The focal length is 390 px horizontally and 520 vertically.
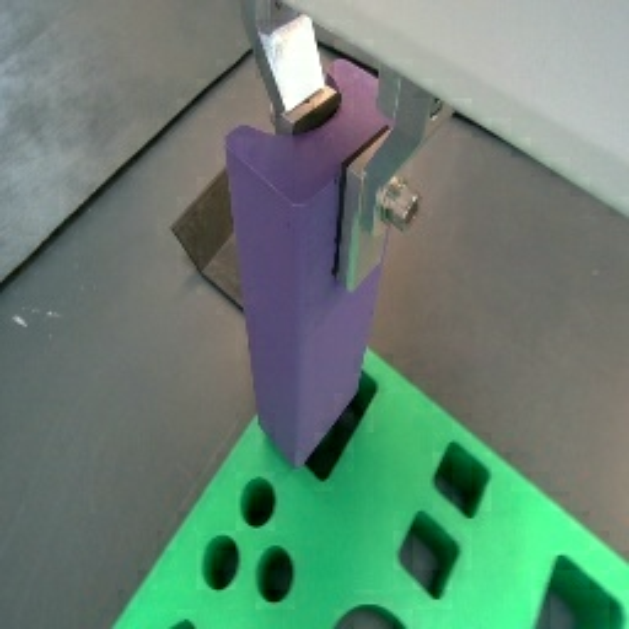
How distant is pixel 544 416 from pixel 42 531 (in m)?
0.378

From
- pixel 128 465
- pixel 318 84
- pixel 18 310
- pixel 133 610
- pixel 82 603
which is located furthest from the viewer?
pixel 18 310

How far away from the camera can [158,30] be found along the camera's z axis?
457 mm

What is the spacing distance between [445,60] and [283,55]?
2.40 inches

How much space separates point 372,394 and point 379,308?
85 mm

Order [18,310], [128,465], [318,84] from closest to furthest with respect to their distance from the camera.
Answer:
[318,84] → [128,465] → [18,310]

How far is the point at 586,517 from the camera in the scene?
10.24 inches

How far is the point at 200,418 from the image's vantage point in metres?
0.305

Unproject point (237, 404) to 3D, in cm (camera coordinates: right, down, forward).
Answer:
(-5.6, 5.2, 30.9)

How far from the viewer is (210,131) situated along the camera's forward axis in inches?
17.72

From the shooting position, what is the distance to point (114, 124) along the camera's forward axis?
0.426 m

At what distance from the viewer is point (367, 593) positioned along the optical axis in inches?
8.13

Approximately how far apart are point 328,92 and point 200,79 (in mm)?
405

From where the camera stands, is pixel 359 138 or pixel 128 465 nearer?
pixel 359 138

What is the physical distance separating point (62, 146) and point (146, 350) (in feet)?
0.672

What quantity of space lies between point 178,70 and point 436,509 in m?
0.457

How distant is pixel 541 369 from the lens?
0.306m

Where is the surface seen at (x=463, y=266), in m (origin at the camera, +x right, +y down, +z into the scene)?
(0.143, -0.035, 0.350)

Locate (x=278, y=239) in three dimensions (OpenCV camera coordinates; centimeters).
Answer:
(-0.9, -1.9, 12.9)

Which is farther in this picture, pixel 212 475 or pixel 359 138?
pixel 212 475

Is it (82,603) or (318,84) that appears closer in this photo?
(318,84)

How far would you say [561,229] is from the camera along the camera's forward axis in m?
0.362

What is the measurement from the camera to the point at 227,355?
328mm
